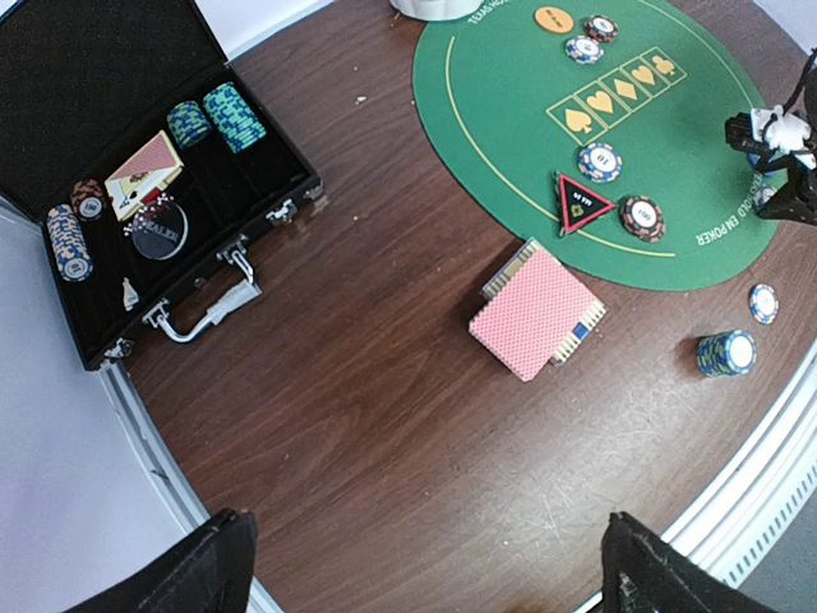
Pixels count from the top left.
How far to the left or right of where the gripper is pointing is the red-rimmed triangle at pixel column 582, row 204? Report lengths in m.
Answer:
0.147 meters to the right, more or less.
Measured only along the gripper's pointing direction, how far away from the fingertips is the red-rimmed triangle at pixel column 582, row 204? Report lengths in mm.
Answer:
Around 319 millimeters forward.
